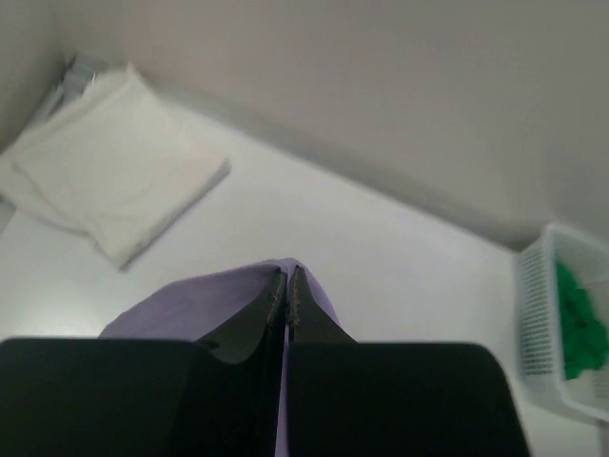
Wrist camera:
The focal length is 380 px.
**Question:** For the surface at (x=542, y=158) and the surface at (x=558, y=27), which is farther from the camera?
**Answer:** That's the surface at (x=542, y=158).

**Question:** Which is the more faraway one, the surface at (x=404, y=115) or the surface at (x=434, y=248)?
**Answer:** The surface at (x=434, y=248) is more distant.

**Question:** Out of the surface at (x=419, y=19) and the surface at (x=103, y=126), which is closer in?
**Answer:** It looks like the surface at (x=419, y=19) is nearer.

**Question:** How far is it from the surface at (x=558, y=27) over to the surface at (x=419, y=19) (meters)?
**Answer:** 0.147 meters or so.

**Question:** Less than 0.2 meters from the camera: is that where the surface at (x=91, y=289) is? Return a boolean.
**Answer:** false

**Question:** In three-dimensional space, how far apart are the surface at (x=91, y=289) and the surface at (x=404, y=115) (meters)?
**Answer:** ~0.507 meters

